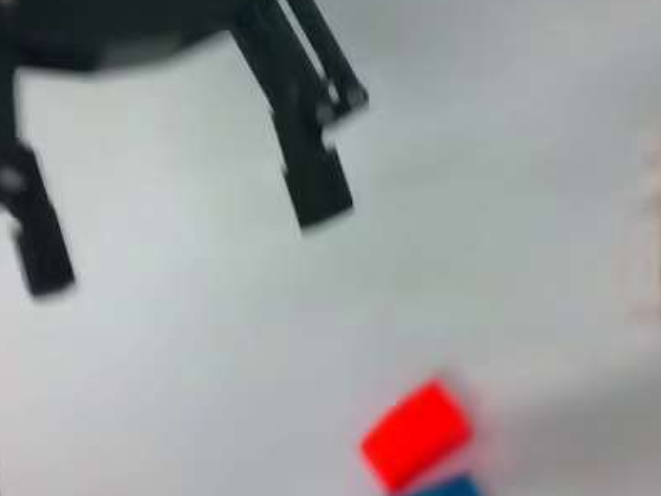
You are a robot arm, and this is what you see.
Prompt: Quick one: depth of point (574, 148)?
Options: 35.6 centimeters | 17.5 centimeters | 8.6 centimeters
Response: 35.6 centimeters

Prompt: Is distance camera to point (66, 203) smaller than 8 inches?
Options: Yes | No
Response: No

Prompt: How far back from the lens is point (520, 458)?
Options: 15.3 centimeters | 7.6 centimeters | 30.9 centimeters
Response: 30.9 centimeters

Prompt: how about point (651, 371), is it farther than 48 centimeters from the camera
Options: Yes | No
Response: No

